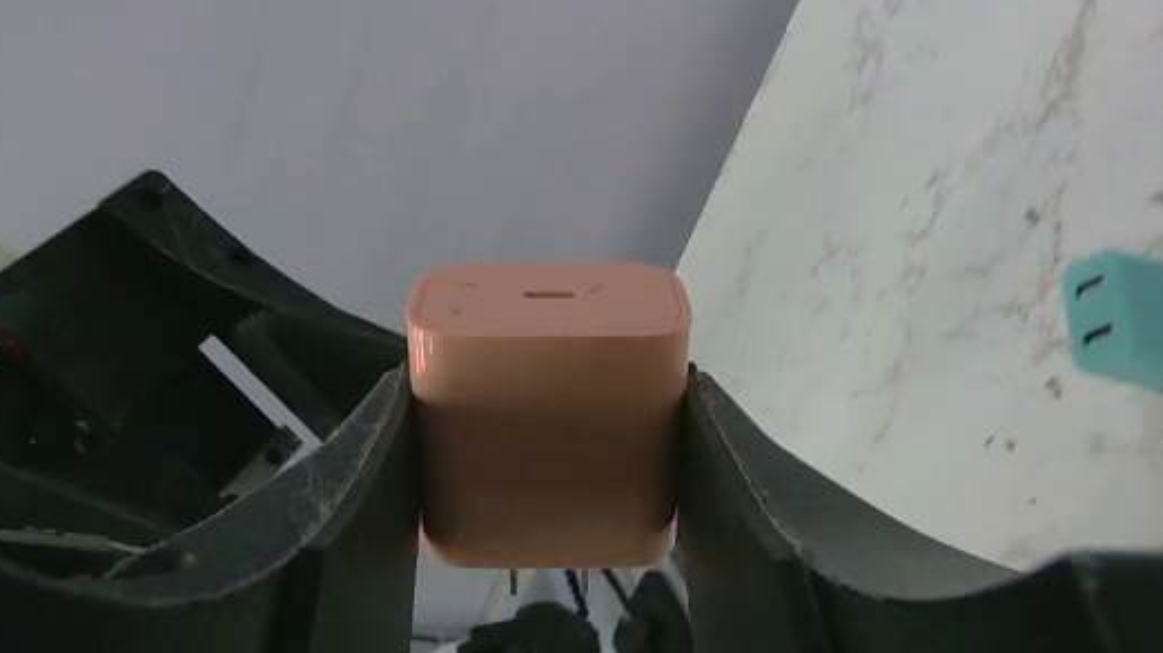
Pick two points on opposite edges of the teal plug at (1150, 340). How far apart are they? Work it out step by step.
Actual size ≈ 4.5 cm
Endpoints: (1140, 257), (1157, 389)
Size in the image = √((1157 − 1140)² + (389 − 257)²) = 133 px
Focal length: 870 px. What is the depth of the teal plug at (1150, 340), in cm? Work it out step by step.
Distance = focal length × actual size / size in the image = 870 × 4.5 / 133 = 29.4 cm
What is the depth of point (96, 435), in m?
0.231
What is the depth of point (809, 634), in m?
0.070
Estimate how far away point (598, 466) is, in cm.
12.9
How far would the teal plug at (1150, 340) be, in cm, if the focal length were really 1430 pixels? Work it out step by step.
Distance = focal length × actual size / size in the image = 1430 × 4.5 / 133 = 48.4 cm
